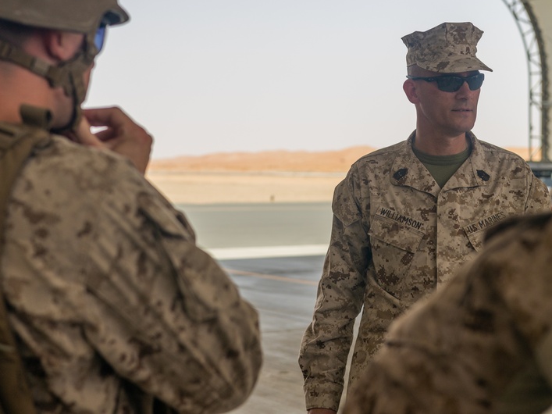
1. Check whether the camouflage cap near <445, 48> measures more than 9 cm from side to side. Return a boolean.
true
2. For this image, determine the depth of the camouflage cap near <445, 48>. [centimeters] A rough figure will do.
302 cm
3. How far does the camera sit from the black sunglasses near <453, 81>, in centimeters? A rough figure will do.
300 cm
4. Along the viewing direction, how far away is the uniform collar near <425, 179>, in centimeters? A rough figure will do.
297 cm
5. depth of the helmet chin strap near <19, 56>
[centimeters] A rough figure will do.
201 cm
